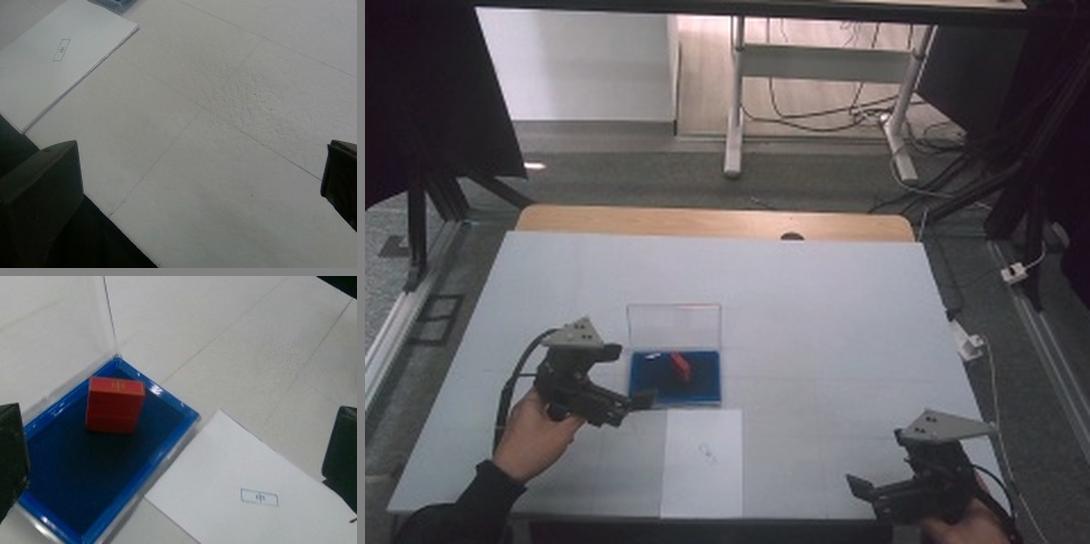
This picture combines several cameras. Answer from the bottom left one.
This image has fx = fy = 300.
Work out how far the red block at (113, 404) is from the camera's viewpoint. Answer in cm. 18 cm
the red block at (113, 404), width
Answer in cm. 3 cm
